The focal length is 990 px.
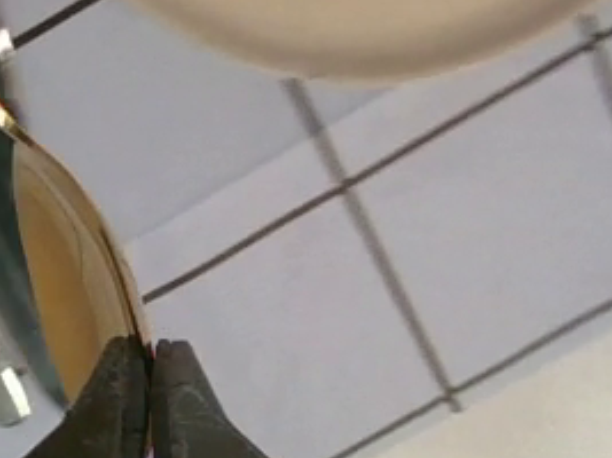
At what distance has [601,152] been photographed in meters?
0.310

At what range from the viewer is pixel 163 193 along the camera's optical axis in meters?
0.276

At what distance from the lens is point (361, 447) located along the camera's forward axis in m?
0.326

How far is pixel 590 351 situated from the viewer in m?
0.336

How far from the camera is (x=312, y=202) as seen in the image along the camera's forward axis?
0.953ft

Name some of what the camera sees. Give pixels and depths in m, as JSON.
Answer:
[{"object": "gold spoon", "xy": [65, 237], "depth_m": 0.143}]

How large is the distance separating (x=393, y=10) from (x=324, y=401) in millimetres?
124

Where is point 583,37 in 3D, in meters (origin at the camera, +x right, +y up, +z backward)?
(0.077, 0.054, -0.295)

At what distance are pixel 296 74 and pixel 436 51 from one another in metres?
0.040

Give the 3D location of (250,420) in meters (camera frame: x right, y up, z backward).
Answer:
(-0.018, -0.060, -0.311)

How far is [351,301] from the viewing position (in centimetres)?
30.6

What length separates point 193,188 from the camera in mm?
278

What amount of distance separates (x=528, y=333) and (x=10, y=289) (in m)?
0.164

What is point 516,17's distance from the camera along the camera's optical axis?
0.905 ft

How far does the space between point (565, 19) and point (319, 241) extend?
9.0cm

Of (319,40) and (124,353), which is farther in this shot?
(319,40)

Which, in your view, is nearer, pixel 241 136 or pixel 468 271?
pixel 241 136

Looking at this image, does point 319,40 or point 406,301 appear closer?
point 319,40
